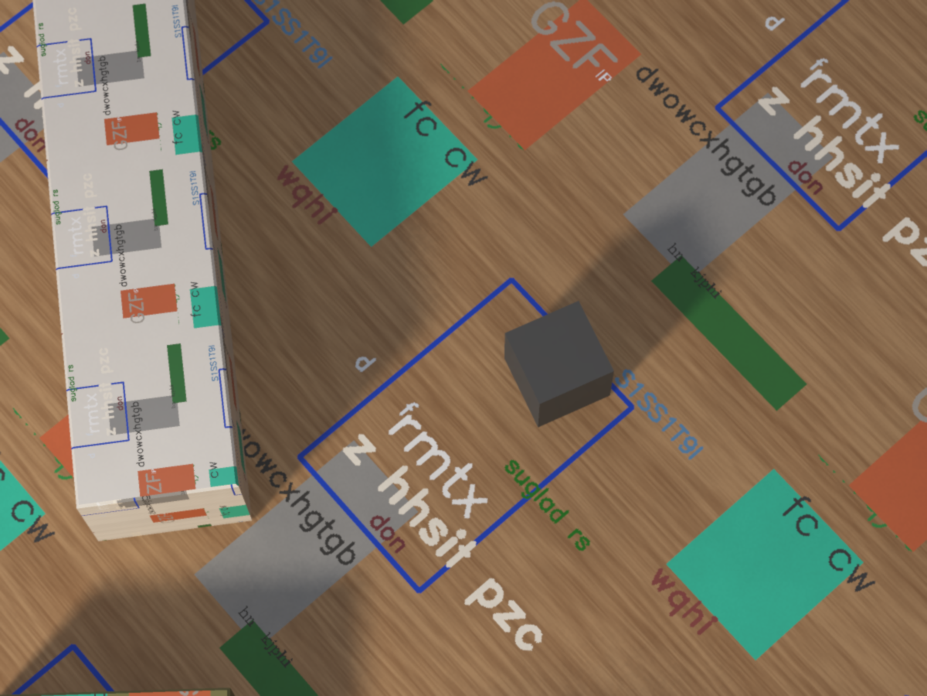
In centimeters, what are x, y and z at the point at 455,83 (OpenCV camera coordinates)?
(-0.3, -8.7, 77.3)

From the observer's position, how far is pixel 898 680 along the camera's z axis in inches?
27.91

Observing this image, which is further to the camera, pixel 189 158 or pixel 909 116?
pixel 909 116

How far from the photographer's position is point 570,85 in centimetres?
77.2

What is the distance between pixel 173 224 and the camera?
0.713m

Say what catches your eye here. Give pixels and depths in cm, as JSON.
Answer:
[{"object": "cube", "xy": [558, 363], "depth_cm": 71.5}]

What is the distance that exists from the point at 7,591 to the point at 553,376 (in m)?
0.180

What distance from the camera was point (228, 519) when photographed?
0.721m

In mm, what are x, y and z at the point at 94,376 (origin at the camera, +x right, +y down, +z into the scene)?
(-110, 8, 698)

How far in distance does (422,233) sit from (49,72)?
128 mm

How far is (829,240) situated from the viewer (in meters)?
0.754

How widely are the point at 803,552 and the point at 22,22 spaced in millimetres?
310

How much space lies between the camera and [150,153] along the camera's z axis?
0.721 metres

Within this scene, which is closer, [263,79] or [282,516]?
[282,516]

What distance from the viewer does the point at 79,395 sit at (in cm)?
69.6

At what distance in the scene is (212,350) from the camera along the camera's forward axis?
700mm

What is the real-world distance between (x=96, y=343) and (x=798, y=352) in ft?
0.720
